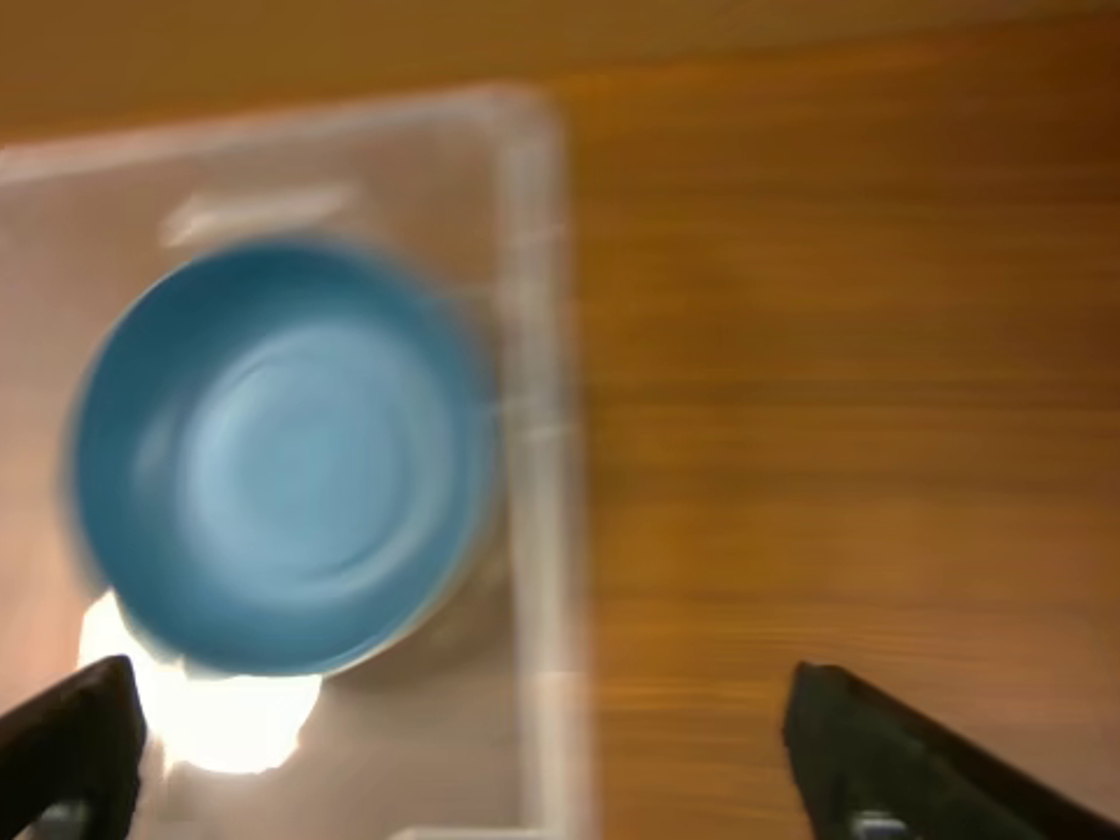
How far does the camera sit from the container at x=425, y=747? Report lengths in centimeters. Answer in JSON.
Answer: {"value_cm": 34.8}
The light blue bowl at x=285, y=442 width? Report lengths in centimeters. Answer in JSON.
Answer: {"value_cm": 19.3}
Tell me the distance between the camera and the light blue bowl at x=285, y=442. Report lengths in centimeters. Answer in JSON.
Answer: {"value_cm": 38.2}
